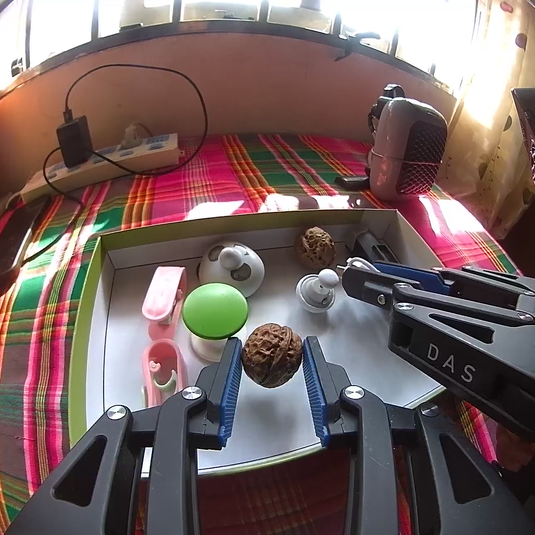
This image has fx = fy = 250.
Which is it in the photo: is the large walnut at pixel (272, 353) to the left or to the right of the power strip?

Right

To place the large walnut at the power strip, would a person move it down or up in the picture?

Up

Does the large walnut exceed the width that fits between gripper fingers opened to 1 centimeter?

Yes

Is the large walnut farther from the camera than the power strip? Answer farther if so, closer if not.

Closer

